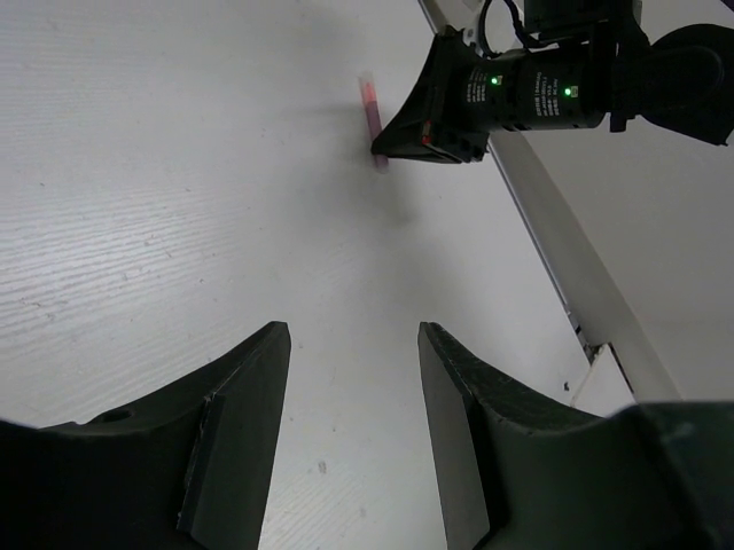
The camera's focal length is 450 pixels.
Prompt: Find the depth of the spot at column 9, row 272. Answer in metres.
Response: Approximately 0.220 m.

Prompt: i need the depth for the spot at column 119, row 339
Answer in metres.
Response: The depth is 0.245 m.

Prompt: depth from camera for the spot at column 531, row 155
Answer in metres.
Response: 0.681 m or so.

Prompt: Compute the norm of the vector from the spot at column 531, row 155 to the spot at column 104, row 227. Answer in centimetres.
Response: About 60.5 cm.

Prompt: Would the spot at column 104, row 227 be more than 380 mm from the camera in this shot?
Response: No

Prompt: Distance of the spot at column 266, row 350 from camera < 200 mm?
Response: Yes

